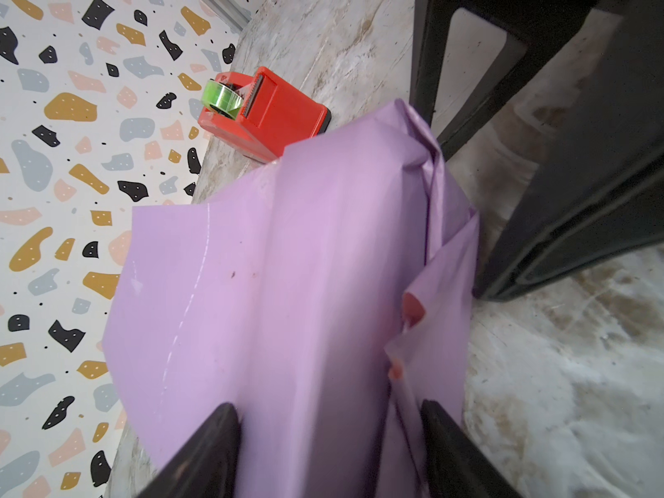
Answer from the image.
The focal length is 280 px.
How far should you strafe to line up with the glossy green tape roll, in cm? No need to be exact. It comes to 10 cm to the left.
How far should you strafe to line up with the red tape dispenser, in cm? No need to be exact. It comes to 5 cm to the left.
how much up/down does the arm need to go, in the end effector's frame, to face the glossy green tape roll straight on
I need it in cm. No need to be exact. Approximately 10 cm up.
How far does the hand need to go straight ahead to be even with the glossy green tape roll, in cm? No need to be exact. 24 cm from the fingertips.
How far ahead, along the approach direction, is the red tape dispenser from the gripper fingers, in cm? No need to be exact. About 18 cm.
